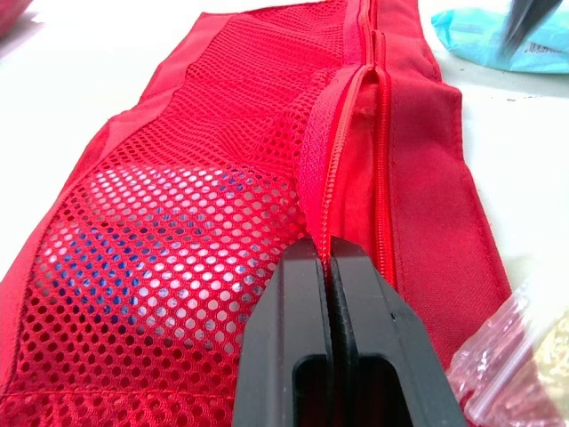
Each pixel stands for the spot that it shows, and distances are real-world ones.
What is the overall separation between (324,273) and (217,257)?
3.8 centimetres

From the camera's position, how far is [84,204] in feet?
0.420

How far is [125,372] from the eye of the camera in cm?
9.0

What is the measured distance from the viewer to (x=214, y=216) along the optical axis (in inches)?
4.48

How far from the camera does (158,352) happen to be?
3.61 inches

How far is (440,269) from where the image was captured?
11.3 centimetres

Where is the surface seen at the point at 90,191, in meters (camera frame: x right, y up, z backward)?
(-0.075, 0.009, -0.132)

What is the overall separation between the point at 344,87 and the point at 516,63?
0.442ft

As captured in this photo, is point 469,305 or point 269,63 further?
point 269,63

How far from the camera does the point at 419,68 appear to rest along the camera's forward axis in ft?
0.625

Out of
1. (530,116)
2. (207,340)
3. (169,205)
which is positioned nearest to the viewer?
(207,340)

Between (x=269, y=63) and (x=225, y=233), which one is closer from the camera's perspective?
(x=225, y=233)

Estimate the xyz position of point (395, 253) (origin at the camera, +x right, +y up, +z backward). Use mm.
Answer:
(36, -13, -114)

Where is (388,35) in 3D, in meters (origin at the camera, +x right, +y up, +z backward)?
(0.062, 0.108, -0.208)

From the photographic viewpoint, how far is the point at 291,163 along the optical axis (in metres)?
0.123

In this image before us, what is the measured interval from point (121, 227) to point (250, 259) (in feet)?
0.158

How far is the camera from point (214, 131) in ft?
0.541

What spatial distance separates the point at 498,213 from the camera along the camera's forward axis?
0.135m

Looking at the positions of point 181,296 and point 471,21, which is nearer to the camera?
point 181,296

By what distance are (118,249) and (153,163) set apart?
0.046 meters

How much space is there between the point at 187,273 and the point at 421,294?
0.071 metres

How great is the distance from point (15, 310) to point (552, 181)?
7.91 inches

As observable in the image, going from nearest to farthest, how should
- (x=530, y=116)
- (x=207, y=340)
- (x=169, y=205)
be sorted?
(x=207, y=340) < (x=169, y=205) < (x=530, y=116)
